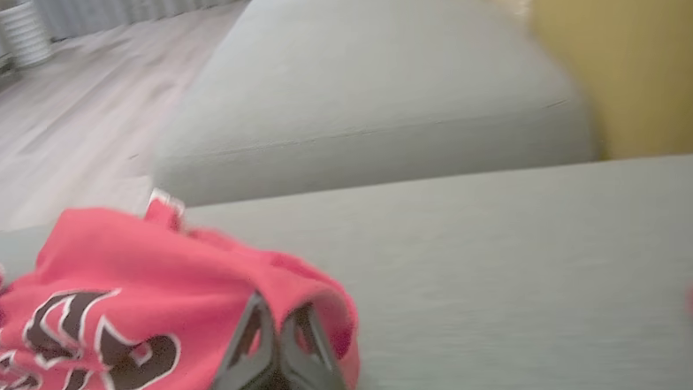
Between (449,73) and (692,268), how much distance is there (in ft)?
1.291

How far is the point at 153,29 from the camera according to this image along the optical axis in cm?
305.9

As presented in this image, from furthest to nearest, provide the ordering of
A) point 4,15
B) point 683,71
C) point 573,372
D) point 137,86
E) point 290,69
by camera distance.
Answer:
point 4,15 > point 137,86 > point 290,69 > point 683,71 > point 573,372

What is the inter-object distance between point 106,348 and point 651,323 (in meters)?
0.239

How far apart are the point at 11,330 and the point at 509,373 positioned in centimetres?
23.2

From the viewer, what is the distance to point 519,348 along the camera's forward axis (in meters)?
0.206

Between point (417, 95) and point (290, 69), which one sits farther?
point (290, 69)

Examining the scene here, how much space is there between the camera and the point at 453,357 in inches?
7.99

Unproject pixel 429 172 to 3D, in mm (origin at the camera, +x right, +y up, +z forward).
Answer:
(94, 24, 539)

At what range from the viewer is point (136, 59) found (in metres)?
2.444

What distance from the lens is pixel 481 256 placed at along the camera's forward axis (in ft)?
0.866

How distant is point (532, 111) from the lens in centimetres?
54.1

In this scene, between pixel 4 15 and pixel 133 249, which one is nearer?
pixel 133 249

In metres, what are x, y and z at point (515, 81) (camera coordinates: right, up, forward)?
(0.192, 0.128, 0.566)

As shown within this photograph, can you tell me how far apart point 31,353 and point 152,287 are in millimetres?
73

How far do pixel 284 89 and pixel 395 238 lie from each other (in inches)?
14.83

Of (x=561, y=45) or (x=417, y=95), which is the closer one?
(x=417, y=95)

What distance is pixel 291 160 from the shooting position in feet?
1.762

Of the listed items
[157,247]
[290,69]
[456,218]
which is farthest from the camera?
[290,69]

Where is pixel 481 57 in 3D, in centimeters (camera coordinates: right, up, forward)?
(16.9, 17.4, 62.7)

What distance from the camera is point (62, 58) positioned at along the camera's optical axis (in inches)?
111.99

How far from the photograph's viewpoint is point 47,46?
2.900m

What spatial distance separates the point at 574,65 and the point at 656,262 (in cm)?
45.8
